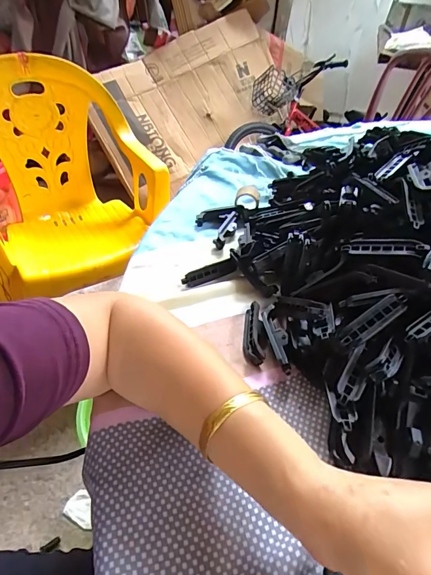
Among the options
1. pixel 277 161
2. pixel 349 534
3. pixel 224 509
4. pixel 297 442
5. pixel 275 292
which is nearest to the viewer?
pixel 349 534

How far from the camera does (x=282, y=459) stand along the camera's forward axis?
0.661ft

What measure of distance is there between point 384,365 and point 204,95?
2.15m

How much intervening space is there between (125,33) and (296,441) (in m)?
2.70

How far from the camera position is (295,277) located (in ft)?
1.34

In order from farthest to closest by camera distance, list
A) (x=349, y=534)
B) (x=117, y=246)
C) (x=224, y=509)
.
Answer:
(x=117, y=246) → (x=224, y=509) → (x=349, y=534)

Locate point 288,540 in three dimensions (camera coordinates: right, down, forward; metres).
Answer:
(0.047, 0.163, 0.246)

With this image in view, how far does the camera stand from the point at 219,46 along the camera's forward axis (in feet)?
7.64

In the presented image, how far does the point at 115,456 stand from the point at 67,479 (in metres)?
0.90

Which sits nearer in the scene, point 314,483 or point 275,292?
point 314,483

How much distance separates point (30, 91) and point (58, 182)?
0.33 metres

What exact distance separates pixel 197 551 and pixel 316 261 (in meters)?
0.28

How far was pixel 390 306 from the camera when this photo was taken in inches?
12.78

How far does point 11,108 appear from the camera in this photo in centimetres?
123.4

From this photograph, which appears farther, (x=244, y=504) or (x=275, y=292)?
(x=275, y=292)

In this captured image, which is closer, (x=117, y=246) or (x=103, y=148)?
(x=117, y=246)

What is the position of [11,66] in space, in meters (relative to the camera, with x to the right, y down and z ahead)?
(-0.676, -0.733, 1.233)

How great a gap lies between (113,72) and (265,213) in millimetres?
2276

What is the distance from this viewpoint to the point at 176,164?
2030mm

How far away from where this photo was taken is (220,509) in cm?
26.2

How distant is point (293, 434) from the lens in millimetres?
225

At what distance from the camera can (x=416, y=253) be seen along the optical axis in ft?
1.12

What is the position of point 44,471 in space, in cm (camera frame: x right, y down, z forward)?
(-47.7, 51.3, 104.5)
